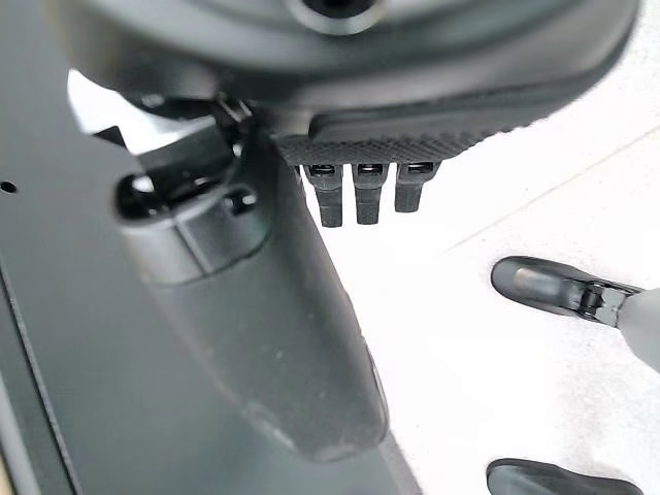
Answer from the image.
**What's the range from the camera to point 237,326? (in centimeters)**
6.1 cm

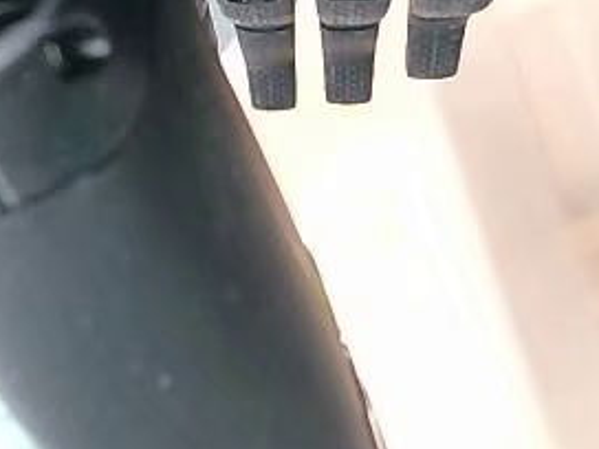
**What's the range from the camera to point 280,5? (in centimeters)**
12.5 cm

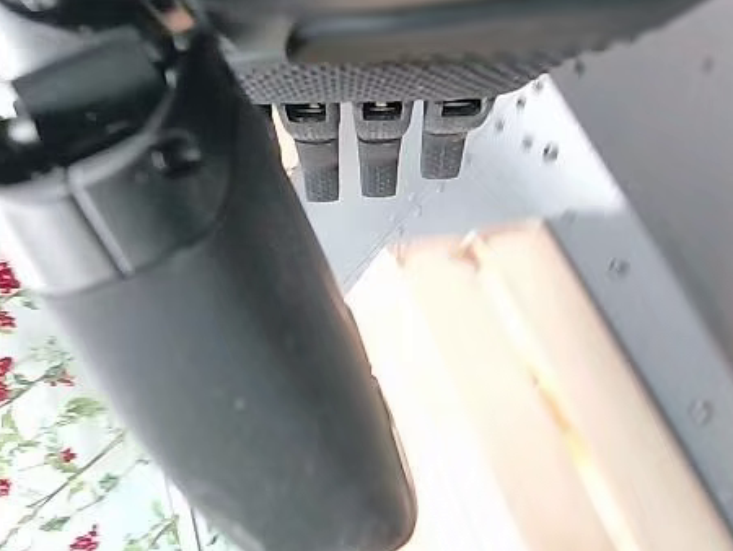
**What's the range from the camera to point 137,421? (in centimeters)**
6.9 cm

